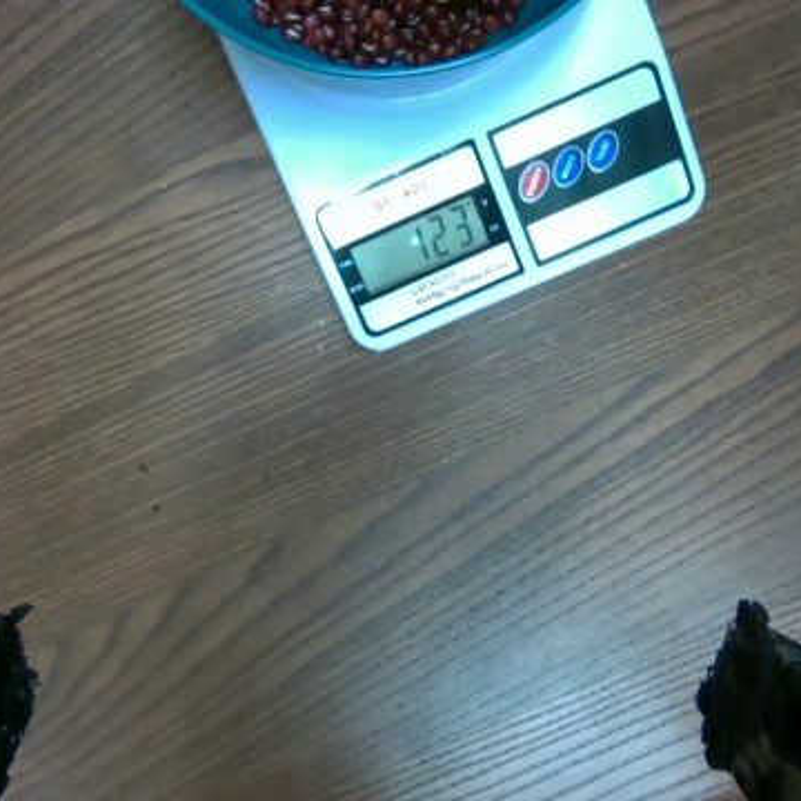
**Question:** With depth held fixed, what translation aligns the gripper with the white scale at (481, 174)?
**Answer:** Go 3.9 centimeters right and 2.8 centimeters up.

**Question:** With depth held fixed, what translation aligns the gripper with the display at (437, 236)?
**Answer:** Go 2.2 centimeters right and 0.5 centimeters up.

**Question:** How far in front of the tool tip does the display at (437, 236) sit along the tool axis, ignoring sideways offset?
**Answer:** 21.7 centimeters or so.

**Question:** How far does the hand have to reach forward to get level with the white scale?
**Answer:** About 22.2 centimeters, forward only.

